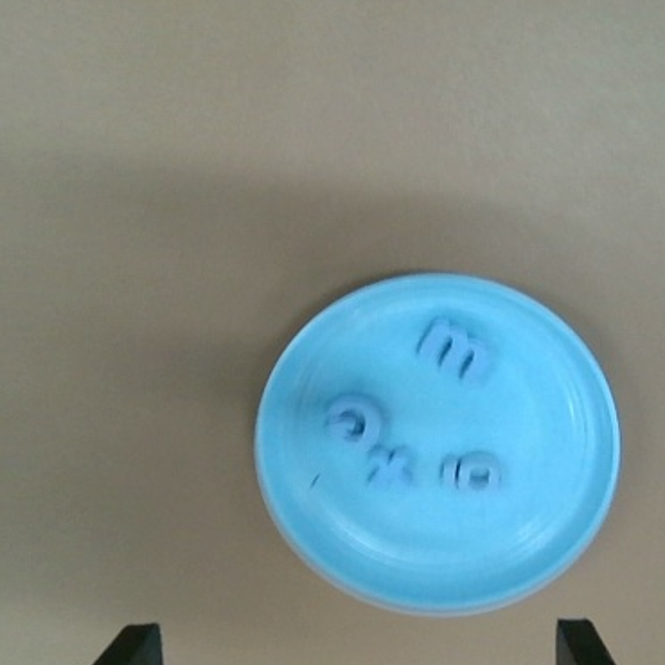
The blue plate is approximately 0.197 meters in width.
